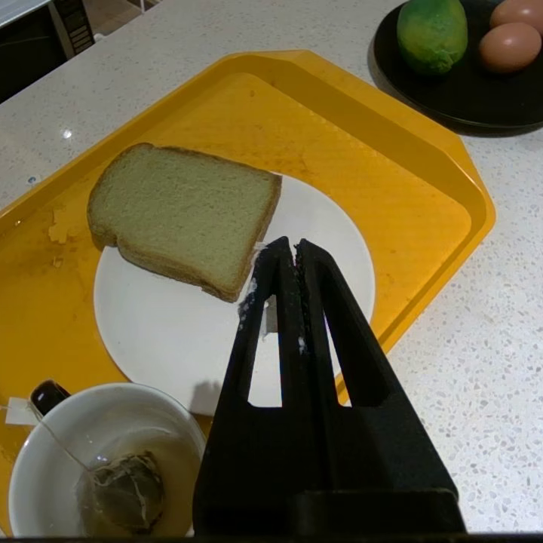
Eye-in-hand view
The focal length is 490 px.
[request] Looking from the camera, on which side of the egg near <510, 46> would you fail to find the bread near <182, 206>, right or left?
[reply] right
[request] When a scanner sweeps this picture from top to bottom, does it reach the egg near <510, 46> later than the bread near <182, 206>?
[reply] no
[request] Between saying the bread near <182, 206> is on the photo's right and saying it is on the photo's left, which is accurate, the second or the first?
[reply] the second
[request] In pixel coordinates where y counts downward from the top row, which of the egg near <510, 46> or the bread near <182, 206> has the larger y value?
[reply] the bread
